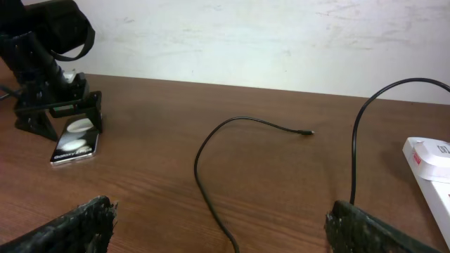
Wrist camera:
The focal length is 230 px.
**Question:** If the phone seen at (79, 139) is handed over to where the white adapter seen at (425, 151) sits, which way does it travel in the image, left or right?
**Answer:** Right.

**Question:** If I tell you to grab whichever is farther left in the image, which do you take, the white adapter seen at (425, 151) or the phone seen at (79, 139)?
**Answer:** The phone.

**Question:** First claim: the white adapter seen at (425, 151) is closer to the camera than the phone seen at (79, 139). Second claim: the phone seen at (79, 139) is closer to the camera than the white adapter seen at (425, 151). Which should be accepted, the first claim or the second claim?
**Answer:** The first claim.

